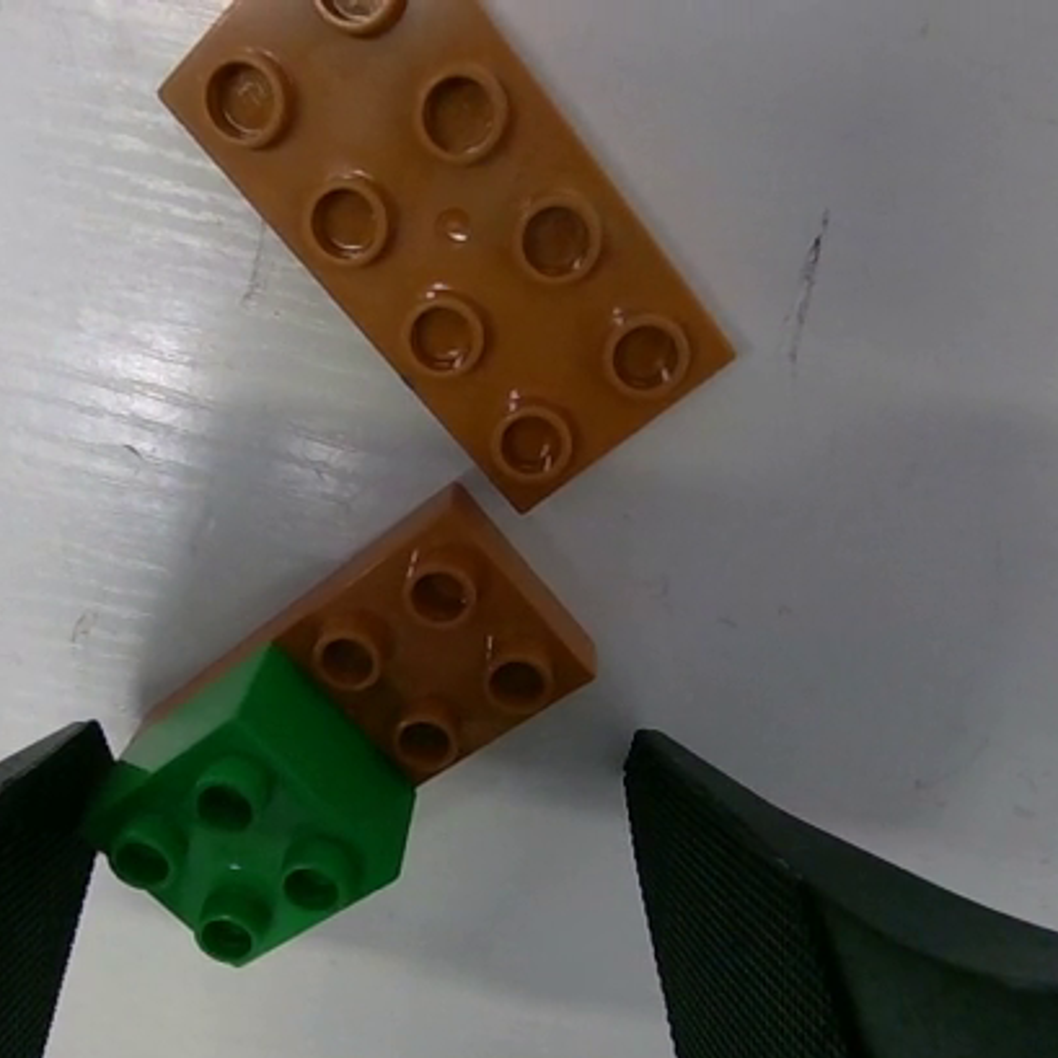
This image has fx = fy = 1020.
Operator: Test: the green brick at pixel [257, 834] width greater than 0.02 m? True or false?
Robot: true
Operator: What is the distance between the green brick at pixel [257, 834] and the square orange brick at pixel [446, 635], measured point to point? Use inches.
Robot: 1.4 in
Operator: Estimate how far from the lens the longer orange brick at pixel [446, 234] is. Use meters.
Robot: 0.112 m
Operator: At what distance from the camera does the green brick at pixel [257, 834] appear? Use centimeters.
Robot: 12.9 cm
